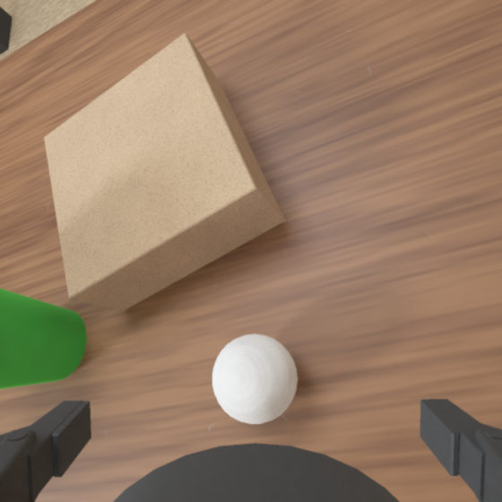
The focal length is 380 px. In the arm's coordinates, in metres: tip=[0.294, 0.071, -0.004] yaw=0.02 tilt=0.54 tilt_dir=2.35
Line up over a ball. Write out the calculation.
Ball: at (255, 378)
Spot straight below the gripper: (318, 400)
Gap right in the picture ~ -0.018 m
Gap up in the picture ~ 0.011 m
Picture right, in the arm's axes = (cos(yaw), sin(yaw)) = (cos(0.02), sin(0.02)) = (1.000, 0.020)
Picture up, in the arm's axes = (-sin(yaw), cos(yaw)) = (-0.020, 1.000)
Move = gap right * picture right + gap up * picture up = -0.018 * (1.000, 0.020) + 0.011 * (-0.020, 1.000) = (-0.018, 0.011) m
Goal = tip + move = (0.294, 0.071) + (-0.018, 0.011) = (0.276, 0.082) m
Distance to move = sqrt((-0.018)**2 + 0.011**2) = 0.021 m
Lined up before the move (within 0.02 m)? 0.021 >= 0.02, so no
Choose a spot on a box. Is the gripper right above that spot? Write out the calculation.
Box: at (154, 181)
Spot straight below the gripper: (318, 400)
Gap right in the picture ~ -0.078 m
Gap up in the picture ~ 0.121 m
Picture right, in the arm's axes = (cos(yaw), sin(yaw)) = (cos(0.02), sin(0.02)) = (1.000, 0.020)
Picture up, in the arm's axes = (-sin(yaw), cos(yaw)) = (-0.020, 1.000)
Move = gap right * picture right + gap up * picture up = -0.078 * (1.000, 0.020) + 0.121 * (-0.020, 1.000) = (-0.080, 0.119) m
Goal = tip + move = (0.294, 0.071) + (-0.080, 0.119) = (0.214, 0.190) m
Distance to move = sqrt((-0.080)**2 + 0.119**2) = 0.143 m
Lined up (within 0.02 m)? 0.143 >= 0.02, so no
